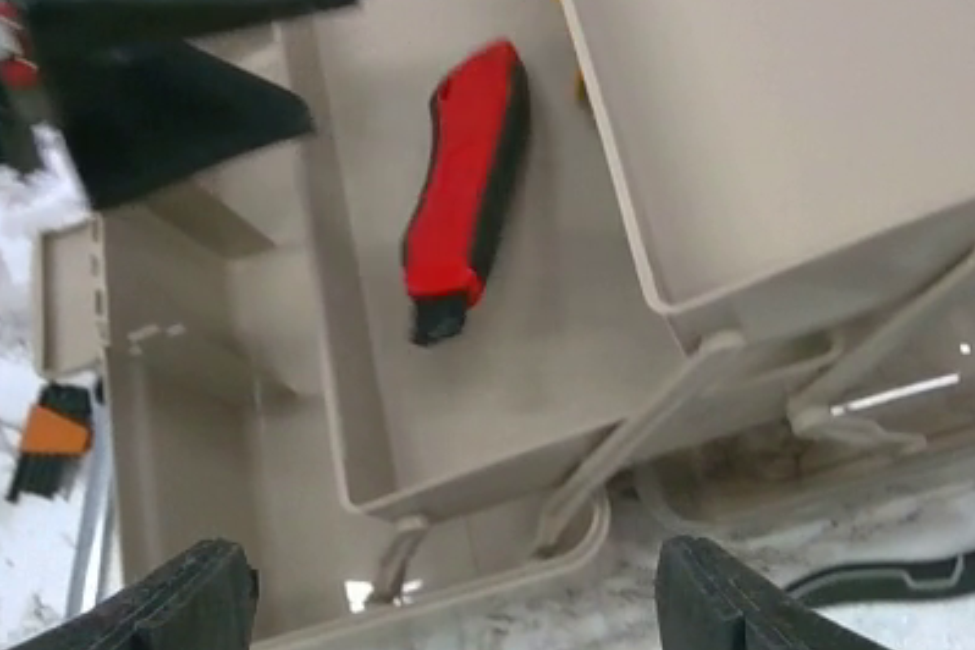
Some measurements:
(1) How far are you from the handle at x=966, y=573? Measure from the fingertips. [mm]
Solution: The handle at x=966, y=573 is 328 mm away.
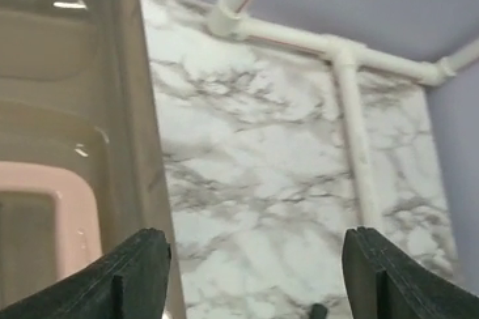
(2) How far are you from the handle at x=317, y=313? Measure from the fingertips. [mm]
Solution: The handle at x=317, y=313 is 425 mm away.
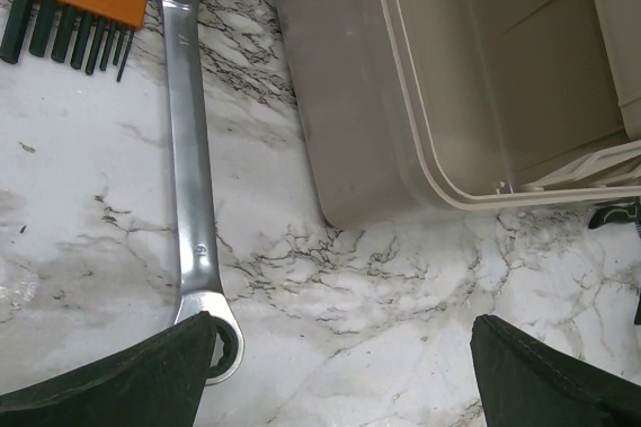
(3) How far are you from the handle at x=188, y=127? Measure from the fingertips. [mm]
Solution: The handle at x=188, y=127 is 143 mm away.
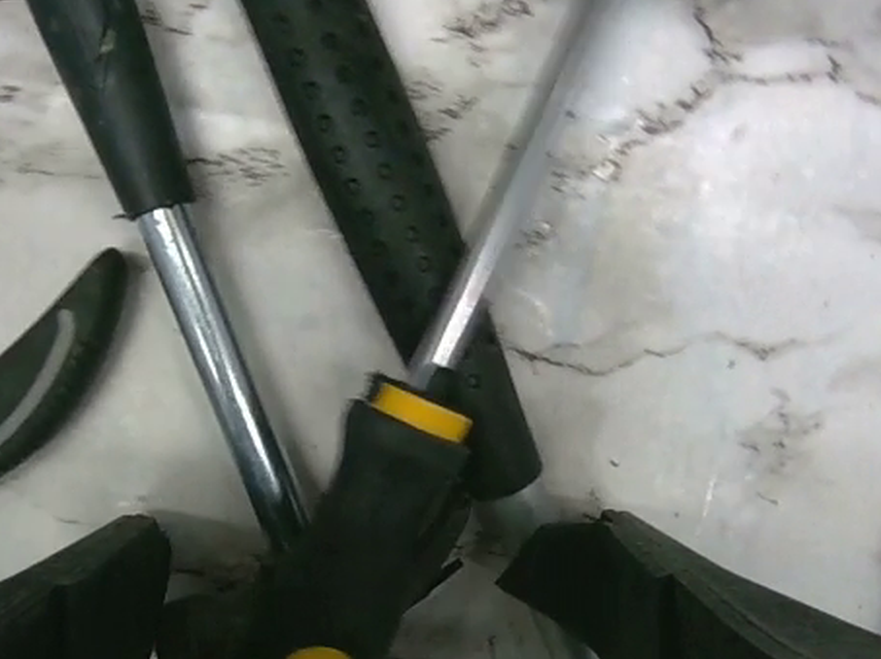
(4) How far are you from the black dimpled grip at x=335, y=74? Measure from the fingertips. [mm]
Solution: The black dimpled grip at x=335, y=74 is 82 mm away.
